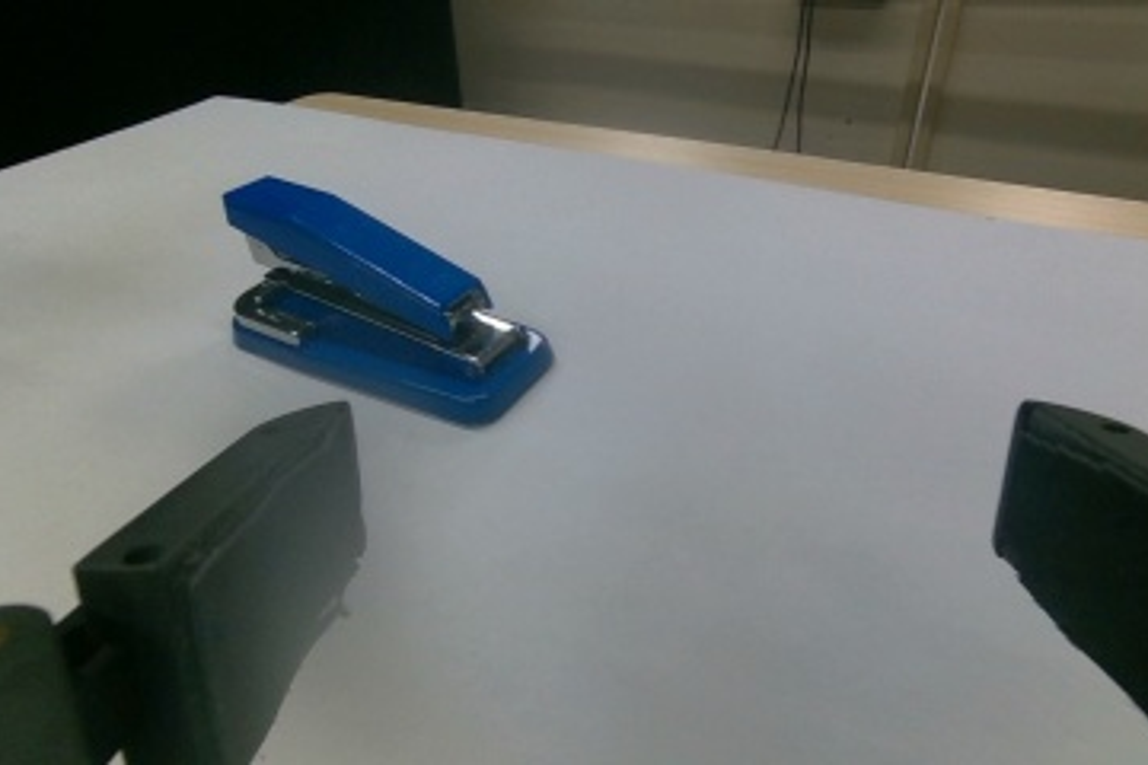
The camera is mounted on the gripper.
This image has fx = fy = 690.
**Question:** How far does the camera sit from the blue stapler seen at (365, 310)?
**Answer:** It's roughly 25.6 centimetres from the lens.

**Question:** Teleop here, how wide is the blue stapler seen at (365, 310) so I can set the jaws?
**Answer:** That'd be about 5.7 centimetres.

